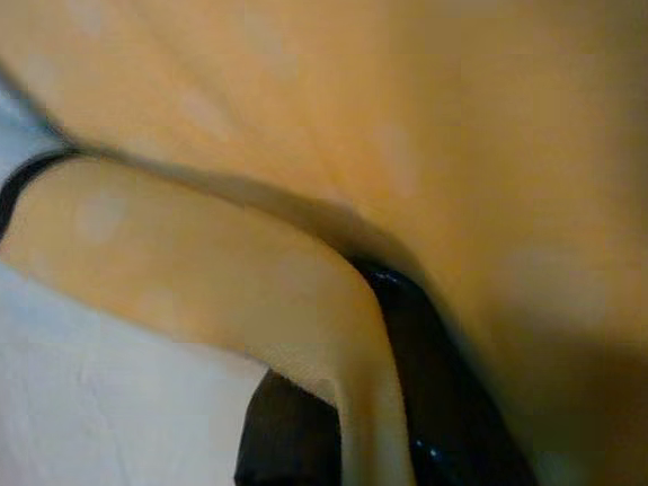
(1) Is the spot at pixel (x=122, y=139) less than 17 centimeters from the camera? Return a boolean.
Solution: True
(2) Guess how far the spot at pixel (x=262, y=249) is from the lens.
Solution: Roughly 7.2 centimeters
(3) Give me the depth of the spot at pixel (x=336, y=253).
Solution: Roughly 7.1 centimeters
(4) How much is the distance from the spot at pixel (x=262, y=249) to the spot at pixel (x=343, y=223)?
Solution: Roughly 1.3 centimeters
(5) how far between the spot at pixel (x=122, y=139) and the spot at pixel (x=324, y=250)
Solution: Roughly 4.8 centimeters
